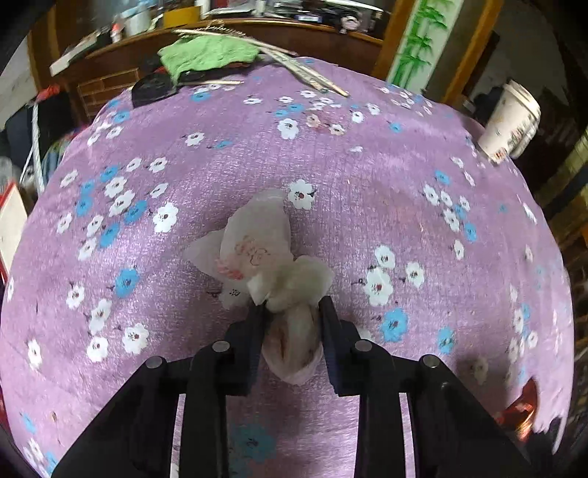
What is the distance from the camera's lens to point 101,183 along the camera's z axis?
5.96 inches

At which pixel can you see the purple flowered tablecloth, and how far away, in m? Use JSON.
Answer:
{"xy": [404, 205], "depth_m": 0.186}

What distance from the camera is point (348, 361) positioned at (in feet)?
0.238

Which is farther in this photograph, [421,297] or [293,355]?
[421,297]

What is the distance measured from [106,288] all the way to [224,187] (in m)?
0.117

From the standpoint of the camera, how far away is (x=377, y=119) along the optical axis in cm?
25.8

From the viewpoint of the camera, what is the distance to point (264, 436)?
92 mm

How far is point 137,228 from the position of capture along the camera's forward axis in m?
0.137

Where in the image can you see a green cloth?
(206, 55)

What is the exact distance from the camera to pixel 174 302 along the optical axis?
0.120 meters

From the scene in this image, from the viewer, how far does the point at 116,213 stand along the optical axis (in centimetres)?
14.1

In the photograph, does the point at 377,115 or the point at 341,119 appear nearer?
the point at 341,119

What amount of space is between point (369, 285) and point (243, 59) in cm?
32.9

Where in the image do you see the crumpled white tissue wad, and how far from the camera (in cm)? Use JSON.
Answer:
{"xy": [265, 253], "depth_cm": 9.8}

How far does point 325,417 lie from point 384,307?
0.081m

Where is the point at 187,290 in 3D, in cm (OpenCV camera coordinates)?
(-6.4, 2.8, 12.5)

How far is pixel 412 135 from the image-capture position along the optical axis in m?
0.261

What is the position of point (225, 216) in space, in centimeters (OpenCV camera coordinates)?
(-4.7, -2.0, 15.2)

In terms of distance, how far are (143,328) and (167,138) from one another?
181mm

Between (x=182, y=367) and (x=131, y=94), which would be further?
(x=131, y=94)
